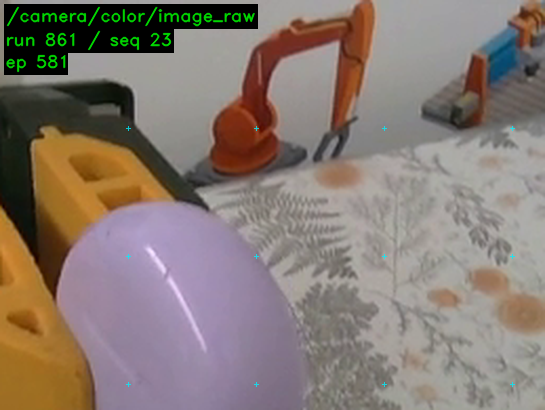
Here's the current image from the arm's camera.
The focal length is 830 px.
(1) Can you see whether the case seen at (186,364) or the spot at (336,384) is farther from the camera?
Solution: the spot at (336,384)
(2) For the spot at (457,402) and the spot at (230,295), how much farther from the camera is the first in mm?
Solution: about 398 mm
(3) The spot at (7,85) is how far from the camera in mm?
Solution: about 198 mm
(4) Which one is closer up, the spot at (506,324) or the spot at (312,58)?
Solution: the spot at (506,324)
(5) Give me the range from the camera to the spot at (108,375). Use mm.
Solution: about 119 mm
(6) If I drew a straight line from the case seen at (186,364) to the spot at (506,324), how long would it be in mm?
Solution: about 493 mm
